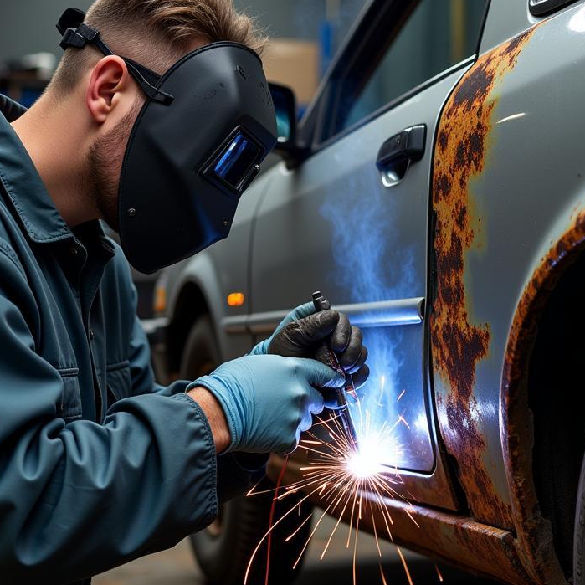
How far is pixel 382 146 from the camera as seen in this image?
7.10 feet

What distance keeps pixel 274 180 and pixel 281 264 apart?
364mm

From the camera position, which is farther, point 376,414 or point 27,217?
point 376,414

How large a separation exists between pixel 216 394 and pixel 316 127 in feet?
4.66

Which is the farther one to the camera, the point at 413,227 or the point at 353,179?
the point at 353,179

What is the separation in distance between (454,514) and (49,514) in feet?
2.86

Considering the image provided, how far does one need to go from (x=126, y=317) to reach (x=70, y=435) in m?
0.73

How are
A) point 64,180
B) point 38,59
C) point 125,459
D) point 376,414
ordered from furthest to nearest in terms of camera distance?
point 38,59 > point 376,414 > point 64,180 > point 125,459

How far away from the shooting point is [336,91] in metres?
2.88

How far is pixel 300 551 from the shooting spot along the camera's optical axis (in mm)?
3503

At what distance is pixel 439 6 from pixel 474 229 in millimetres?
7289

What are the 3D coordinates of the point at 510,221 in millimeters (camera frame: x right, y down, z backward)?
(359, -117, -1621)

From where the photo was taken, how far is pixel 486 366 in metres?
1.72

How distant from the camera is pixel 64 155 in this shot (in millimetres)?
1745

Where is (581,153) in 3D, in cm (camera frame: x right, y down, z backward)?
(43, -21, -145)

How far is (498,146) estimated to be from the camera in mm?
1657

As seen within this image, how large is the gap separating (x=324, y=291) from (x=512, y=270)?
35.1 inches

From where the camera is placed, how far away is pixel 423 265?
6.34ft

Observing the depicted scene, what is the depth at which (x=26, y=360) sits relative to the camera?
1432mm

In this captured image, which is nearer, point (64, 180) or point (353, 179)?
point (64, 180)

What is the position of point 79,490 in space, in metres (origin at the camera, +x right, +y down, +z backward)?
(-0.30, 0.28, -1.41)

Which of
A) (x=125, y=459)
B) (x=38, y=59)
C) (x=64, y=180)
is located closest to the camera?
(x=125, y=459)

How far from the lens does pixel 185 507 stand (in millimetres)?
1504
